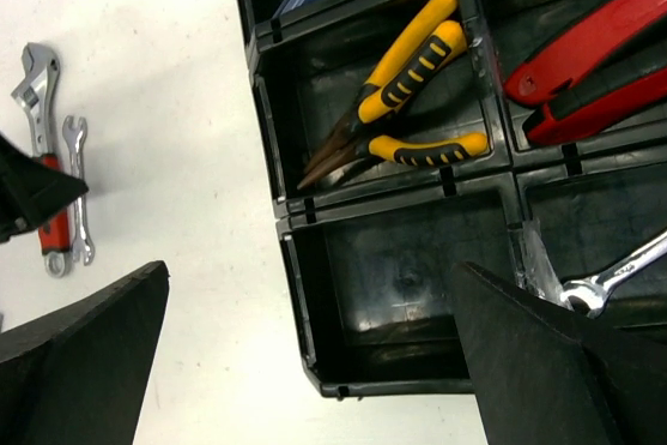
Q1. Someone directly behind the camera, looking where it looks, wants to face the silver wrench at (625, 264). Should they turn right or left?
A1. right

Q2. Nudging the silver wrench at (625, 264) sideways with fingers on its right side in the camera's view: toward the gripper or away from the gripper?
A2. toward the gripper

